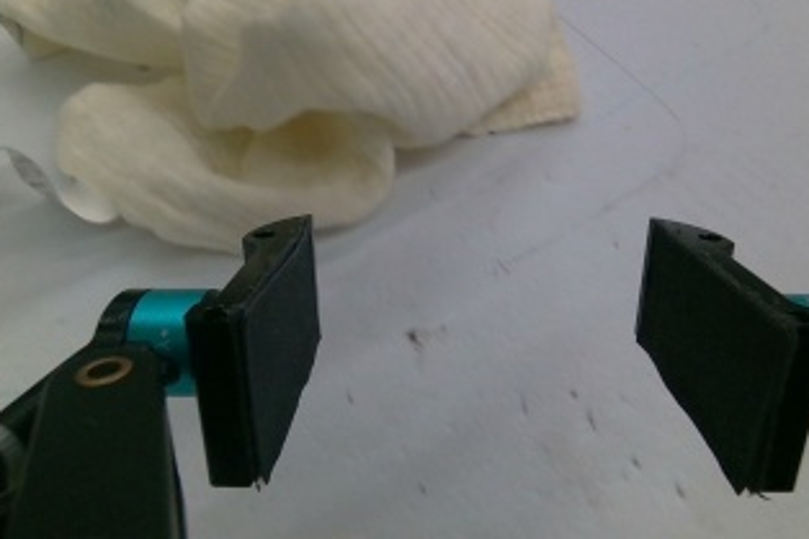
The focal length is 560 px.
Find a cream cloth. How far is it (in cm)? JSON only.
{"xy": [354, 58], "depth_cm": 16.5}
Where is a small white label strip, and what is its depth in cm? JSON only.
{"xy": [73, 197], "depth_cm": 17.1}
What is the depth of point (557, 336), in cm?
18.2
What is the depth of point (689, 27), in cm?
31.2
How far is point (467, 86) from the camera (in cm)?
19.1
